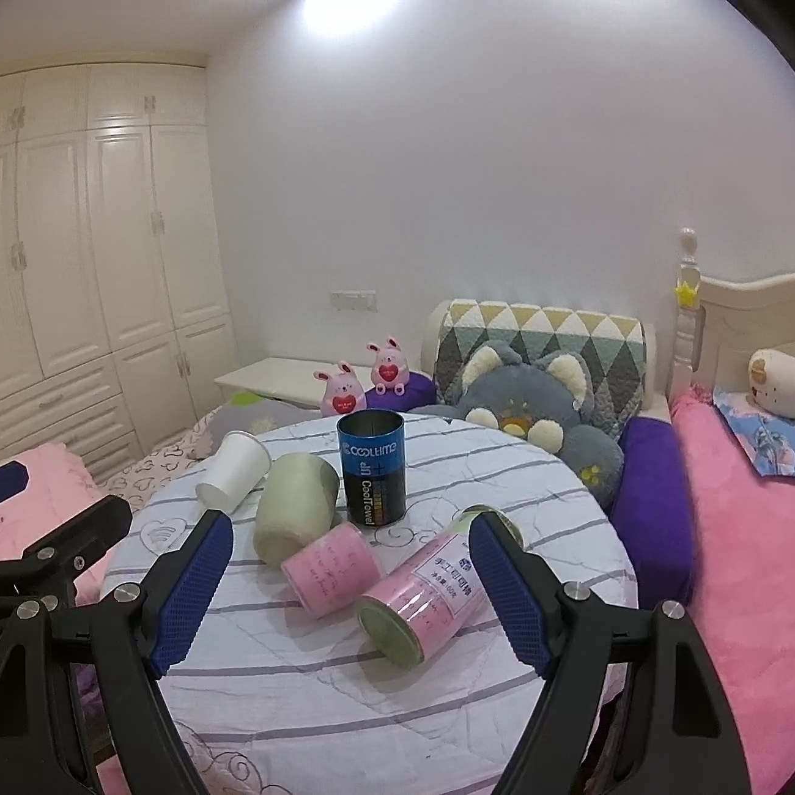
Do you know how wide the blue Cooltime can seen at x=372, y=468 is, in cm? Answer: About 6.2 cm.
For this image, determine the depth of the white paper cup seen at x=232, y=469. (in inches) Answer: About 16.8 in.
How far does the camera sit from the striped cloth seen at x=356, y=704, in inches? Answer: About 8.1 in.
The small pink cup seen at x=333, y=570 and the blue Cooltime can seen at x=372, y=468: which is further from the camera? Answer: The blue Cooltime can.
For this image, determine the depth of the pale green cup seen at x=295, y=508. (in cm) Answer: About 33.5 cm.
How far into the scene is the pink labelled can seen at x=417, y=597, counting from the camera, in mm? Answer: About 221 mm.
